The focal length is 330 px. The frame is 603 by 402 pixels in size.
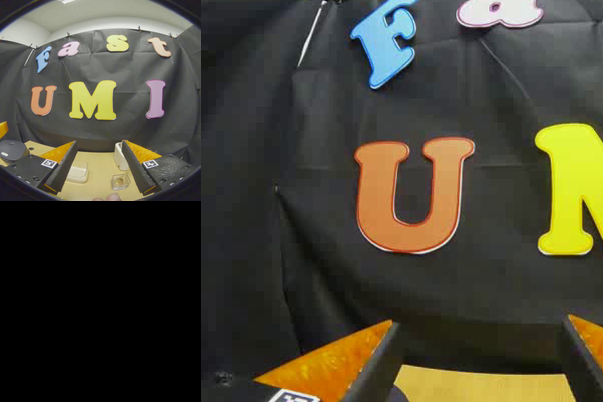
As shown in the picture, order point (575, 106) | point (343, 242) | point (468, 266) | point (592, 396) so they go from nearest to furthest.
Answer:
point (592, 396)
point (575, 106)
point (468, 266)
point (343, 242)

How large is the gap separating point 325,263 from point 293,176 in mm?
294

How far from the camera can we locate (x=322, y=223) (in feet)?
2.724

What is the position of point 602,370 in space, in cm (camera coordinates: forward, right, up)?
(8.3, 6.7, -7.3)

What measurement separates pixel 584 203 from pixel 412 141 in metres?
0.414

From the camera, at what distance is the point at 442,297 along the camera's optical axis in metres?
0.632

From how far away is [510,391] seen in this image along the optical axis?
0.518 m

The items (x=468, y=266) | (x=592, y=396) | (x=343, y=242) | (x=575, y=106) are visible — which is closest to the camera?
(x=592, y=396)

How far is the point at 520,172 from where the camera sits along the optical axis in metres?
0.569

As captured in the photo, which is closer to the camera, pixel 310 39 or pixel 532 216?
pixel 532 216

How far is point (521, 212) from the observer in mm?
564

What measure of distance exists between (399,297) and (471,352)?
210mm

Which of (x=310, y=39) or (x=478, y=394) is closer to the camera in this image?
(x=478, y=394)

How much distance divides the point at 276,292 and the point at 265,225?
0.223 metres

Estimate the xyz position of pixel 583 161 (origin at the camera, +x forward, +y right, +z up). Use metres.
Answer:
(0.487, 0.313, 0.079)

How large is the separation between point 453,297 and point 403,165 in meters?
0.353

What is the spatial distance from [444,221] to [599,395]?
22.91 inches

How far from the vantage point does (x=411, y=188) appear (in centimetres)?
71.3

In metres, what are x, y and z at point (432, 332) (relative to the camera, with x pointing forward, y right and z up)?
(0.648, 0.052, -0.327)

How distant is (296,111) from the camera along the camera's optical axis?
3.028ft

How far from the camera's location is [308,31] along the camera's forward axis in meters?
0.953

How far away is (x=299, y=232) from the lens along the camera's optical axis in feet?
2.855
